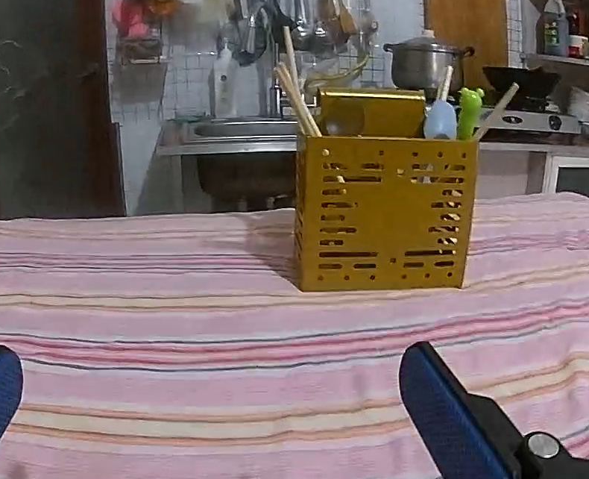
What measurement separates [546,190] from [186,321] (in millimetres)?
1423

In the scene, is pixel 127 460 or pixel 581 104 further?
pixel 581 104

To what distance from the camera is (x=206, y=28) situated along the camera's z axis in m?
1.465

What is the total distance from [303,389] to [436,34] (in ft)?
5.778

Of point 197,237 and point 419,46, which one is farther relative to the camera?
point 419,46

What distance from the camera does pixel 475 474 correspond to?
0.242 feet

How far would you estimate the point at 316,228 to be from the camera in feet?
1.228

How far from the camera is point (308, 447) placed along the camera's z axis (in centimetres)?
22.2

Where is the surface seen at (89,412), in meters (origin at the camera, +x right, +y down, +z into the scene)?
(-0.112, 0.099, 0.228)

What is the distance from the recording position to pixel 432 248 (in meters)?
0.389

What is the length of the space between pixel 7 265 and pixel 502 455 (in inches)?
17.53

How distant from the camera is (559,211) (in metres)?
0.586

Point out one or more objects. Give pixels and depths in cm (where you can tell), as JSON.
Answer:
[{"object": "sink", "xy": [238, 129]}, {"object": "pink striped tablecloth", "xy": [177, 340], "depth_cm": 30.4}, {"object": "yellow slotted utensil holder", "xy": [388, 218], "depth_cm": 37.7}, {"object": "dark door", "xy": [33, 43], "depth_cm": 136.4}, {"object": "green utensil", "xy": [470, 114], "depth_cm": 35.7}]

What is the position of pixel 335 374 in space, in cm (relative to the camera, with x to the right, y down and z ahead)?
(2.7, 8.4, 28.0)

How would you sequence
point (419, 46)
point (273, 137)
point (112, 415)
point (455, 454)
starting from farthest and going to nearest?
point (419, 46) > point (273, 137) > point (112, 415) > point (455, 454)

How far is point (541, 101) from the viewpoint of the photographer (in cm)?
146.2

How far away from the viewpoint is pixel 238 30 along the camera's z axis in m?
1.460

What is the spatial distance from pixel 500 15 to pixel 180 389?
2.051 m
